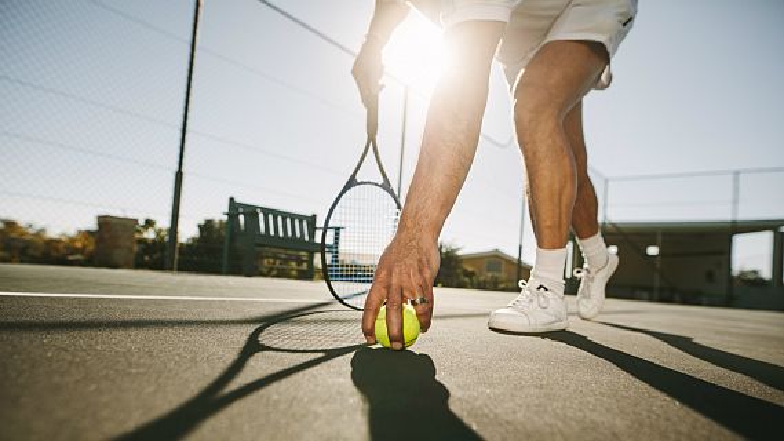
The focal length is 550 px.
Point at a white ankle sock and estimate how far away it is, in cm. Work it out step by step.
Location: (550, 268)
Opposite edges: (549, 250), (551, 290)
Size in pixels = √((551 − 549)² + (290 − 250)²) = 40 px
True size ≈ 9.3 cm
Distance from the camera = focal length × true size / size in pixels = 550 × 9.3 / 40 = 127.9 cm
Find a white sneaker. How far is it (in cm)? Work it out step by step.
Location: (532, 310)
Opposite edges: (488, 321), (565, 303)
Size in pixels = √((565 − 488)² + (321 − 303)²) = 79 px
True size ≈ 17.5 cm
Distance from the camera = focal length × true size / size in pixels = 550 × 17.5 / 79 = 121.8 cm
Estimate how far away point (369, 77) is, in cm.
145.7
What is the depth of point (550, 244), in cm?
129.7
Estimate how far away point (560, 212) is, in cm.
129.2
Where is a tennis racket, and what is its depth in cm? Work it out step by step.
Location: (357, 226)
Opposite edges: (343, 303), (376, 97)
Size in pixels = √((376 − 343)² + (303 − 97)²) = 209 px
True size ≈ 57.3 cm
Distance from the camera = focal length × true size / size in pixels = 550 × 57.3 / 209 = 150.8 cm
